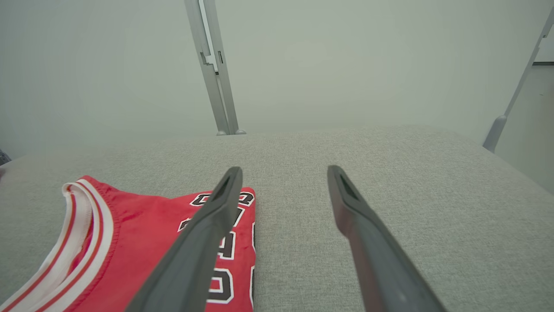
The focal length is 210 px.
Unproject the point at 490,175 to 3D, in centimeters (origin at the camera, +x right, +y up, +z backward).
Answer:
(29.8, -2.9, -28.6)

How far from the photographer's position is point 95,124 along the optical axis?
76.7cm

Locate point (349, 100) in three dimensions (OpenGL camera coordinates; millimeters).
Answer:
(241, 181, -706)

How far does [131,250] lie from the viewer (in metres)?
0.19

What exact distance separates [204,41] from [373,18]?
1.590 ft

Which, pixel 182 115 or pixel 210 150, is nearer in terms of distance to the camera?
pixel 210 150

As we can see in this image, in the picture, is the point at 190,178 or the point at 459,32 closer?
the point at 190,178

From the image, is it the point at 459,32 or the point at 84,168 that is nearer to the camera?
the point at 84,168

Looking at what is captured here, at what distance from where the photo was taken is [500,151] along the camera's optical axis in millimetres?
783

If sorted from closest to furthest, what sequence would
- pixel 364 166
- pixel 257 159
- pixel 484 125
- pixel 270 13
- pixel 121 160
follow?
1. pixel 364 166
2. pixel 257 159
3. pixel 121 160
4. pixel 270 13
5. pixel 484 125

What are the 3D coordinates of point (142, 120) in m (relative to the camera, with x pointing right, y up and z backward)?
(-0.481, 0.124, -0.756)

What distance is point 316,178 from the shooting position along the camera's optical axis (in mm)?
302

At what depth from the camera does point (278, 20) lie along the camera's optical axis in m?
0.59

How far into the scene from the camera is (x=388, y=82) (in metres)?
0.67

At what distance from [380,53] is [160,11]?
643 mm

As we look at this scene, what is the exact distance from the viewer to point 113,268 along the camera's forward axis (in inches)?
7.13

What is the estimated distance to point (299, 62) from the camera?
0.65 metres

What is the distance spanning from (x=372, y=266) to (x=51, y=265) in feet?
0.93

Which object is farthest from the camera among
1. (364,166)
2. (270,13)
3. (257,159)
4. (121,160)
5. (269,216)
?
(270,13)

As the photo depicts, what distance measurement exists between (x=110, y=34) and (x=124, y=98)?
195mm

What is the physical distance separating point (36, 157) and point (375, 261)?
0.70 metres

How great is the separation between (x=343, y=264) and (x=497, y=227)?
0.578 feet

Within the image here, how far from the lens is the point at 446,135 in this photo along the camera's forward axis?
39.5cm
